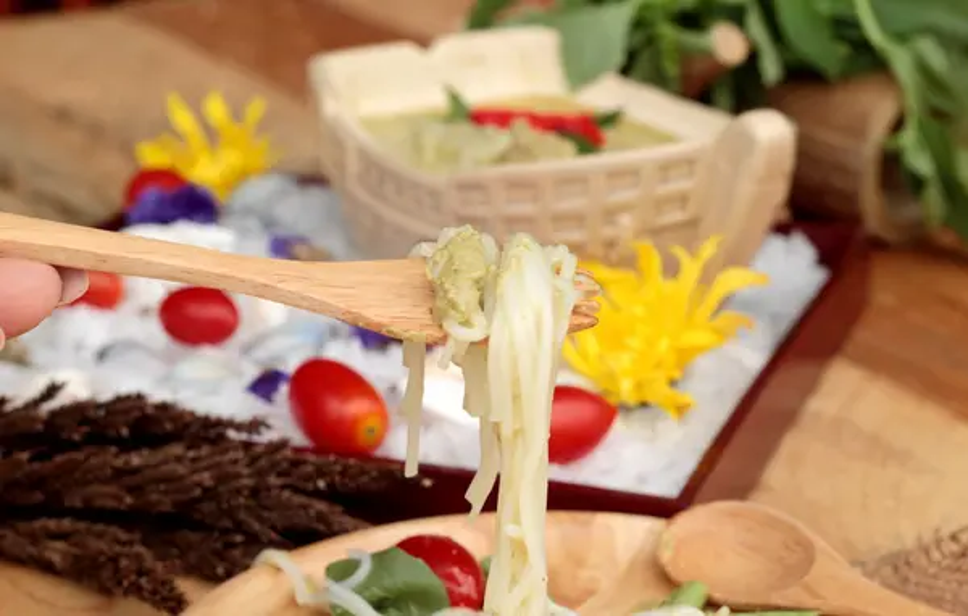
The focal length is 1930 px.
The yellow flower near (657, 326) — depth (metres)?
About 0.576 m
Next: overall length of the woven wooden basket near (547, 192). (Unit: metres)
About 0.149 m
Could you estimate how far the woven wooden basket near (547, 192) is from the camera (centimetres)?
About 59.2 cm
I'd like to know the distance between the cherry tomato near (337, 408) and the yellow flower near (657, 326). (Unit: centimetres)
About 10.2 cm
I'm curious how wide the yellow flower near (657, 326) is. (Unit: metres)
About 0.056 m
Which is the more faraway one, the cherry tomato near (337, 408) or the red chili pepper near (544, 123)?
The red chili pepper
